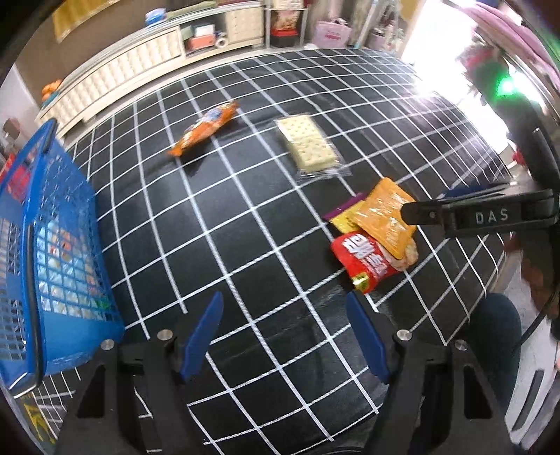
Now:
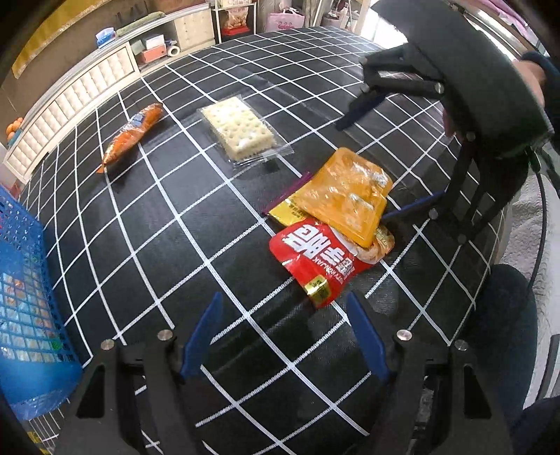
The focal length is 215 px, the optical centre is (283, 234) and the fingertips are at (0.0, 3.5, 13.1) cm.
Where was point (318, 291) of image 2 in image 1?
[361, 283]
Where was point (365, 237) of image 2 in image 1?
[398, 250]
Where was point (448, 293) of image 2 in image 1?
[450, 303]
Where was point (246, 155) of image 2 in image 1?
[315, 169]
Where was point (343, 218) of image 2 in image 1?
[384, 235]
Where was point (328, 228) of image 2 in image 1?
[373, 240]
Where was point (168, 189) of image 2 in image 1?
[243, 184]
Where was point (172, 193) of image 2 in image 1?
[247, 188]
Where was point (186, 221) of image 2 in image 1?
[260, 213]
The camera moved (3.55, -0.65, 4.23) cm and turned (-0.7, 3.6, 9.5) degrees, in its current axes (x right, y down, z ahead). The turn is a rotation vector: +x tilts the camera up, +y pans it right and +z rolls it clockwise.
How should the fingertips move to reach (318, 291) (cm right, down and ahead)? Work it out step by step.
Match in image 1: (361, 283)
Lens distortion: too large to triangulate
Estimated depth ≈ 12.4 cm
Right of the camera = (x - centre x) * depth / focal length = (318 - 283) * 12.4 / 215 = 2.0 cm
Down from the camera = (y - centre y) * depth / focal length = (291 - 234) * 12.4 / 215 = 3.3 cm
Offset = (right, down, depth) - fingertips = (2.0, 3.3, 12.4) - (0.0, 3.5, 13.1) = (2.0, -0.2, -0.7) cm
Is that point where the fingertips would close? maybe
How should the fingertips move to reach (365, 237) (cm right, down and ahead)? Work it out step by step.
Match in image 1: (398, 250)
Lens distortion: too large to triangulate
Estimated depth ≈ 13.4 cm
Right of the camera ≈ 5.4 cm
Down from the camera ≈ 0.2 cm
Offset = (right, down, depth) - fingertips = (5.4, 0.2, 13.4) - (0.0, 3.5, 13.1) = (5.4, -3.3, 0.3) cm
Is that point where the fingertips would close? no
